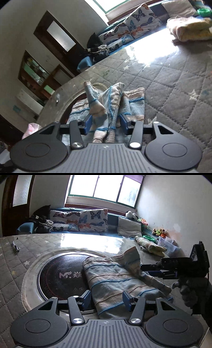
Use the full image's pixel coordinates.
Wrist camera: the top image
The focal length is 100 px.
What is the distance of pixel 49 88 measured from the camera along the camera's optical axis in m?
4.483

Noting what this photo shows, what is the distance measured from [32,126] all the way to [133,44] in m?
0.767

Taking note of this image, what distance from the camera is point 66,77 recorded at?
2964mm

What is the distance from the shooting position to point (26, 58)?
262.4 cm

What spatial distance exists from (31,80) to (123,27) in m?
4.558

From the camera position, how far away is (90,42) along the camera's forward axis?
1808mm

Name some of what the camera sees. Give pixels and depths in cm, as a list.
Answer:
- bunched cloth [112,101]: 16.0 cm

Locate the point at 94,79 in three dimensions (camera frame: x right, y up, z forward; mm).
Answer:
(-51, 53, 408)

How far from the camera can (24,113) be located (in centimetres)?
339.7

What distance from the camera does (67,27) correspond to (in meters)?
1.761

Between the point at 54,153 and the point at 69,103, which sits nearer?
the point at 54,153

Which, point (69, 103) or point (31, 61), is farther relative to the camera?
point (31, 61)

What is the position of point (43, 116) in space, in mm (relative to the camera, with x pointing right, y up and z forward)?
(-463, -180, 596)

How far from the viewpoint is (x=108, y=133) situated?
0.427ft

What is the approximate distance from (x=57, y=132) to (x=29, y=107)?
4854mm

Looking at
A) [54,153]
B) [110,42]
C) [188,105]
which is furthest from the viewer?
[110,42]

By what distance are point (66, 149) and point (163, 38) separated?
0.406 meters

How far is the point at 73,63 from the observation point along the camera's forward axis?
8.931ft
